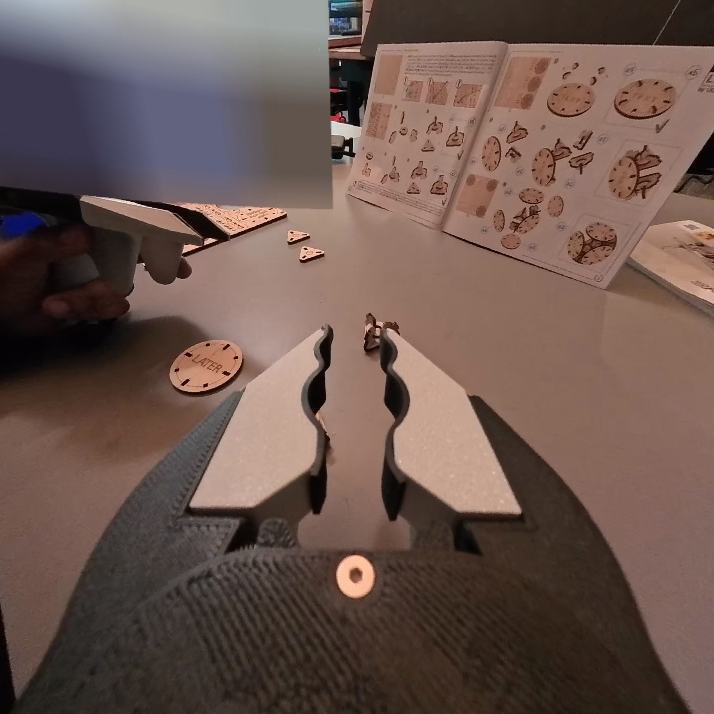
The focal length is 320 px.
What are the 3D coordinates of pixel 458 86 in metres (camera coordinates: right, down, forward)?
(0.106, -0.284, 0.333)

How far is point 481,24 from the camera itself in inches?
12.51

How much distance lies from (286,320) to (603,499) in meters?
0.247

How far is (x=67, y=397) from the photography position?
0.224 meters

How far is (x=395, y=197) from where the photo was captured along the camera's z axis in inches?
16.43

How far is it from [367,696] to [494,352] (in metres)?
0.235

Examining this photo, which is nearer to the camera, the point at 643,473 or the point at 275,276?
the point at 643,473

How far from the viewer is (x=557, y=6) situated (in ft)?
0.916

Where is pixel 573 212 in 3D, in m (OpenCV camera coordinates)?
(0.202, -0.134, 0.294)

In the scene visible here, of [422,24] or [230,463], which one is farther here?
[422,24]

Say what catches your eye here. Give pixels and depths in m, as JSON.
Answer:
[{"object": "cut-out sheet", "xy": [241, 221], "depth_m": 0.409}, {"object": "disc", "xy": [206, 366], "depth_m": 0.239}]

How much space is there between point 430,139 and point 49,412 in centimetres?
44.3

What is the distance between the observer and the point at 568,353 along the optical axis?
241 millimetres

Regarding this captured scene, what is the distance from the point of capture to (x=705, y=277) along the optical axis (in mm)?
293

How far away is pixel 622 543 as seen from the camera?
0.154 meters

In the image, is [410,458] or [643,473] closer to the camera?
[410,458]

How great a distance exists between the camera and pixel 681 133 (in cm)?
24.1

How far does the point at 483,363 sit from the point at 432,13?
0.397 m
